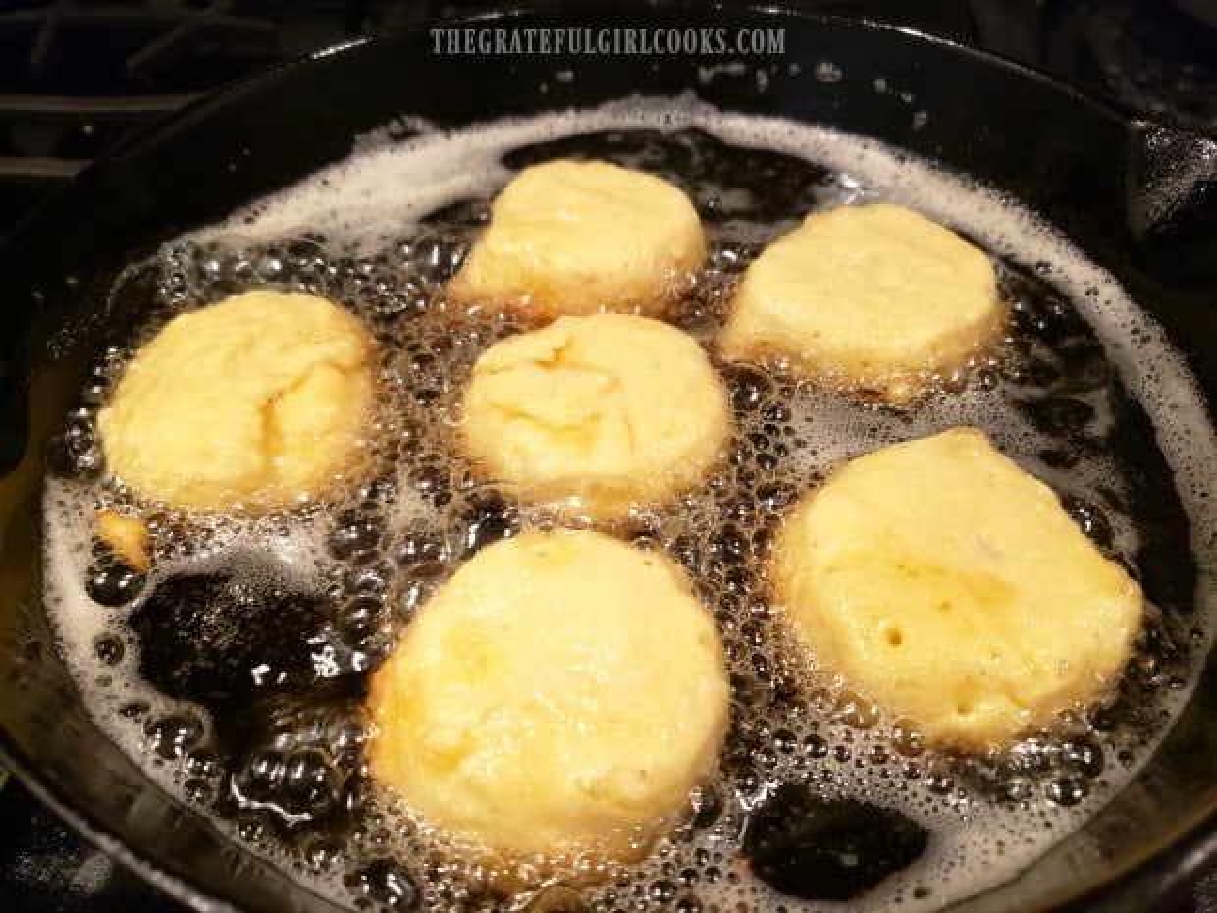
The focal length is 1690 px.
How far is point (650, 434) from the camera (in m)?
0.34
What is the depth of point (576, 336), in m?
0.35
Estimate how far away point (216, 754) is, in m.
0.31
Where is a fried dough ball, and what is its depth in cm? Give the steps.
Position in the image: (952, 590)
Endpoints: (792, 515), (1121, 668)
Size in the image = √((1121 - 792)² + (668 - 515)²) = 363 px
Physical size ≈ 6.7 cm
Distance from the camera = focal length · physical size / size in the image = 1690 · 6.7 / 363 = 31.2 cm
